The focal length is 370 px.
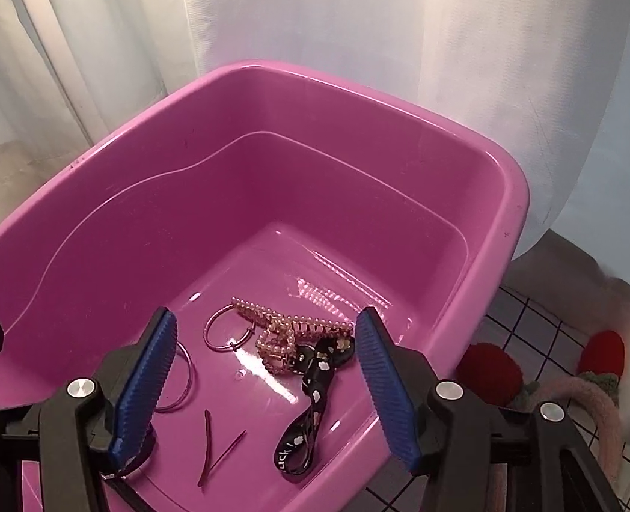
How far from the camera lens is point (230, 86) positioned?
0.267 meters

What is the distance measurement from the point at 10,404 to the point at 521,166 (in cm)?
38.3

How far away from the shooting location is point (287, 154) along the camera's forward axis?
0.311 m

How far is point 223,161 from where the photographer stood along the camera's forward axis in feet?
1.007

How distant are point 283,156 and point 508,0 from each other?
228mm

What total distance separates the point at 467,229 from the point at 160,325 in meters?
0.194

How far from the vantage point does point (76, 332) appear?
263 millimetres

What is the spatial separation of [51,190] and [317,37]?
0.788 feet

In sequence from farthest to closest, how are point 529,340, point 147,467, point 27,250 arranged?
point 529,340, point 147,467, point 27,250

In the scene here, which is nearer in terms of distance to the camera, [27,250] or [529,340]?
[27,250]

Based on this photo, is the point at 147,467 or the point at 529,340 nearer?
the point at 147,467

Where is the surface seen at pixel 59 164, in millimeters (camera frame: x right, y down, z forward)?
(-364, -128, 425)

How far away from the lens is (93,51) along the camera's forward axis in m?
0.348

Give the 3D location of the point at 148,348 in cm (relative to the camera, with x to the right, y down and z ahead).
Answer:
(-4.5, 2.6, 9.2)

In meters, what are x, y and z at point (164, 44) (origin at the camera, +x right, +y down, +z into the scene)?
(-0.178, -0.258, 0.370)

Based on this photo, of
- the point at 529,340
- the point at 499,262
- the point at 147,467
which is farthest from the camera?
the point at 529,340

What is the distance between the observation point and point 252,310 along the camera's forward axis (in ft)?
1.059

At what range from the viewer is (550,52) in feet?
0.418

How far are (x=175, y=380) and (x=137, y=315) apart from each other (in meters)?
0.071

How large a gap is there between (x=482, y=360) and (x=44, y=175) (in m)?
0.606

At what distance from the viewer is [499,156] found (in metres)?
0.185

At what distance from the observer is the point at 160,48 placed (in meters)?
0.376

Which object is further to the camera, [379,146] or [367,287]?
[367,287]
